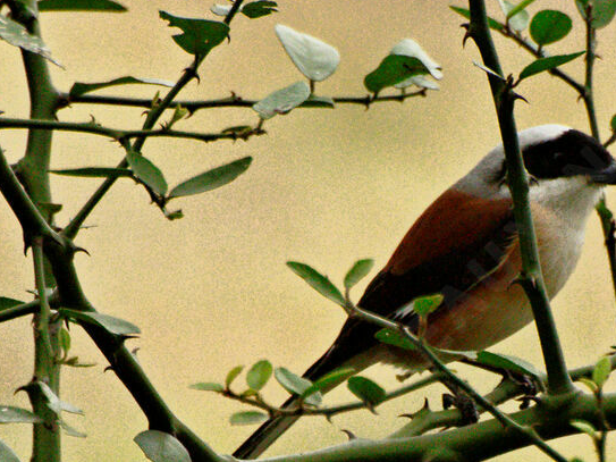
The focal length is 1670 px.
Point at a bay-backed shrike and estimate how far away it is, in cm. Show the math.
Pixel: (474, 258)
Edges: (237, 456), (606, 150)
Apparent size = sqrt((606 - 237)^2 + (456 - 150)^2) = 479 px
True size ≈ 16.0 cm
Depth = focal length * true size / apparent size = 1670 * 16.0 / 479 = 55.8 cm
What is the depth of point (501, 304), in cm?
52.8
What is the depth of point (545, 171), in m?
0.577
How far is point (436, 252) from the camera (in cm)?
55.9
